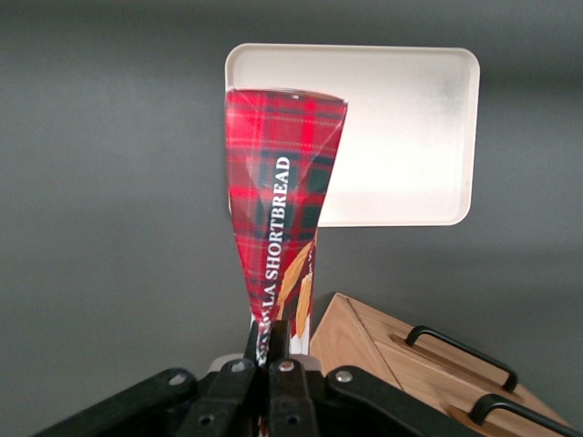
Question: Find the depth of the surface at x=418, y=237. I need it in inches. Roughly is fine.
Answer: 22

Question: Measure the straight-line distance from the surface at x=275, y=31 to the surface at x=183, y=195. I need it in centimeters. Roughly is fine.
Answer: 28

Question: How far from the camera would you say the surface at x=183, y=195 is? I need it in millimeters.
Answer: 538

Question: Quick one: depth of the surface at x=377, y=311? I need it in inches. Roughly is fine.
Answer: 22

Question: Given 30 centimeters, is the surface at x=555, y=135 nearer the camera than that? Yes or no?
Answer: No.

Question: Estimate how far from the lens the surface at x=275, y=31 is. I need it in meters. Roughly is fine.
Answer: 0.51

